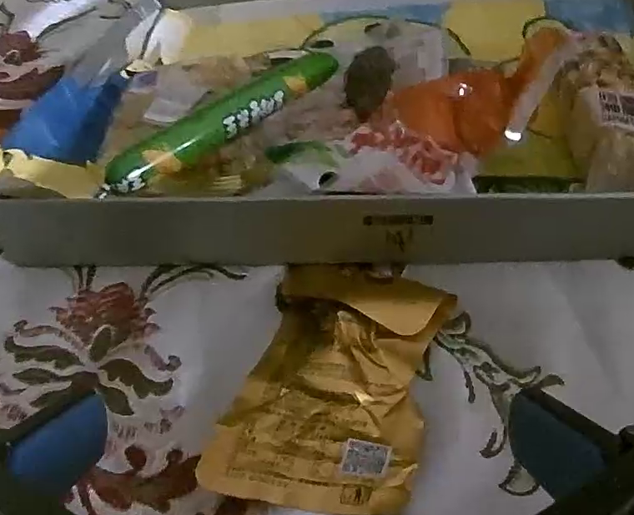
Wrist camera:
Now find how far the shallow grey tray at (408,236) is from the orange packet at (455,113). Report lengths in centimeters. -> Roughly 4.8 centimetres in a straight line.
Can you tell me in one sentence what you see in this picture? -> I see a grey tray full of assorted wrapped items, with a crumpled golden packet lying in front of it on a white cloth with a floral pattern.
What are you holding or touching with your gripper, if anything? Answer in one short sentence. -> My gripper doesn't appear to be holding anything; its fingers are open on either side of a golden wrapper.
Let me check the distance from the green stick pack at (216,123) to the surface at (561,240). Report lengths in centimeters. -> Just about 14.6 centimetres.
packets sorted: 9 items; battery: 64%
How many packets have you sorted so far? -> 9 items
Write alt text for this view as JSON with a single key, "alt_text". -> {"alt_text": "A crumpled golden wrapper on a floral cloth in front of a grey tray of packaged snacks"}
